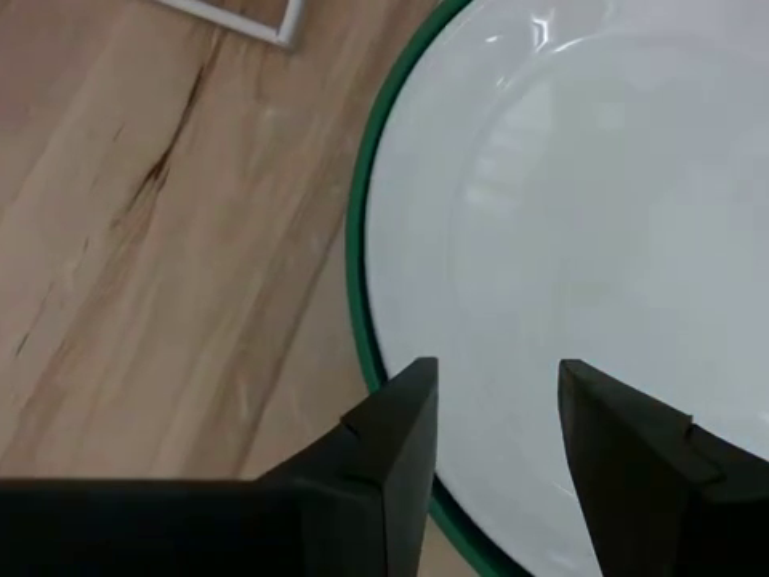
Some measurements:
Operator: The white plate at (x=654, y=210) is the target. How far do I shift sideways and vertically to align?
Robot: Go 73 millimetres to the right and 15 millimetres up.
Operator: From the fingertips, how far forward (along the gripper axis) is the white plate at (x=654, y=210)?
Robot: The white plate at (x=654, y=210) is 114 millimetres ahead.
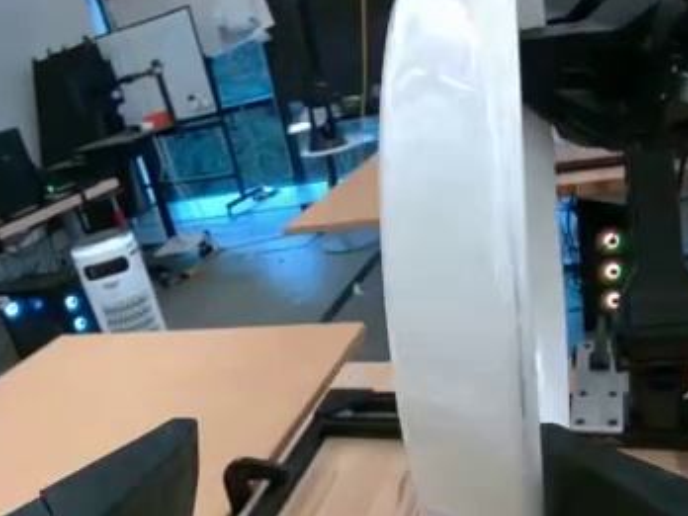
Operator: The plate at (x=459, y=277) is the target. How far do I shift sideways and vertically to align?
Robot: Go 12 millimetres to the right and 32 millimetres up.
